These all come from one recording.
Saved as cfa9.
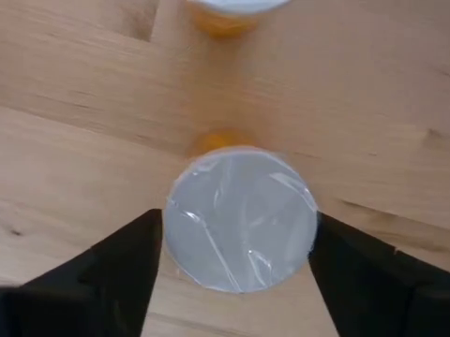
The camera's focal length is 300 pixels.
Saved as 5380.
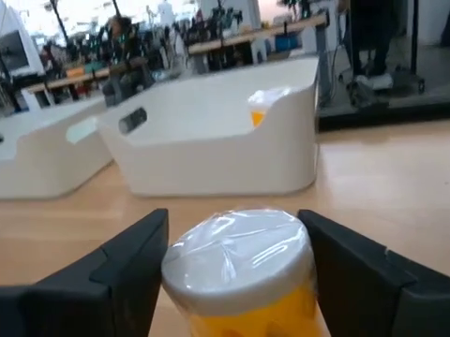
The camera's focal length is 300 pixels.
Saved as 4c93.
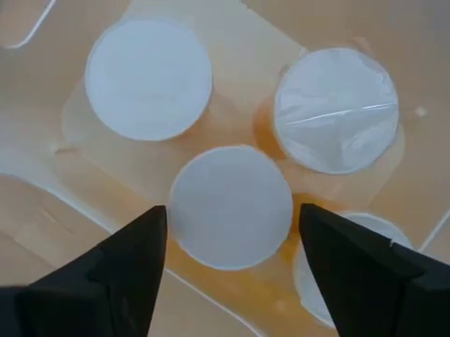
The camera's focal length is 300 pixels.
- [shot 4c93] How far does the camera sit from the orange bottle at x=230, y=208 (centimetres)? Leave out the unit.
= 10.4
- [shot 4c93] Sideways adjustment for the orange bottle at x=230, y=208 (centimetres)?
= left 0.2
